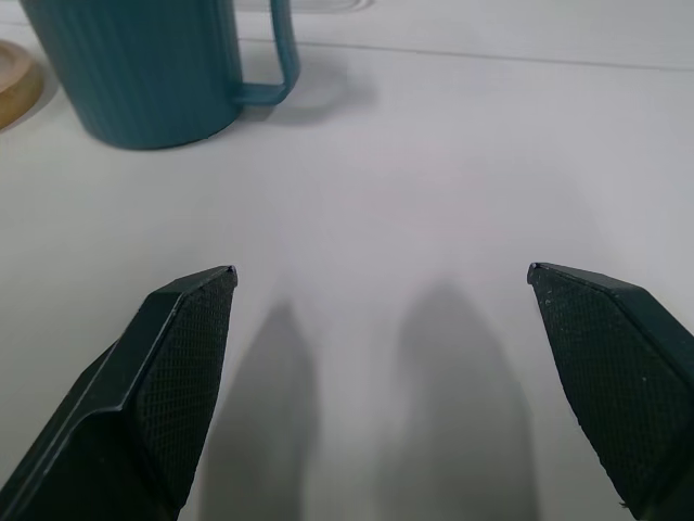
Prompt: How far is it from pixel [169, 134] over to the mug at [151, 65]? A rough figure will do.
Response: About 29 mm

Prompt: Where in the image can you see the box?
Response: Can't see any box

